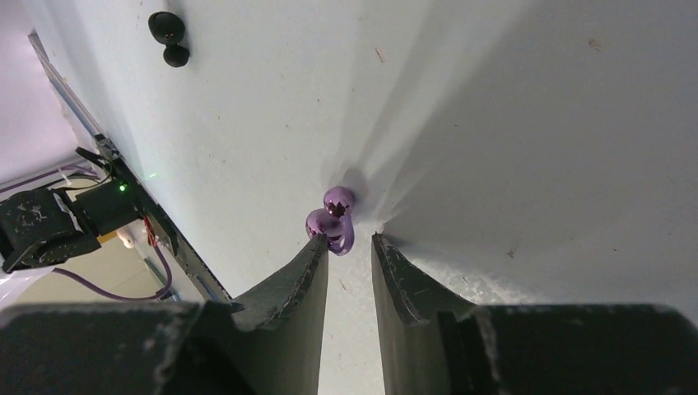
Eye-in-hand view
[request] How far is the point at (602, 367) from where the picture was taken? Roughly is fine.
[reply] around 3 cm
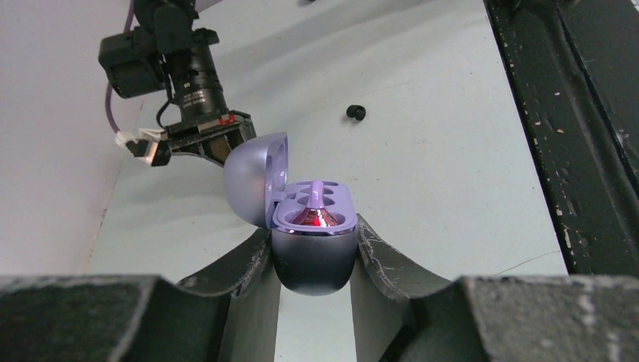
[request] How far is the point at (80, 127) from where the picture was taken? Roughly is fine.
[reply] around 63 cm
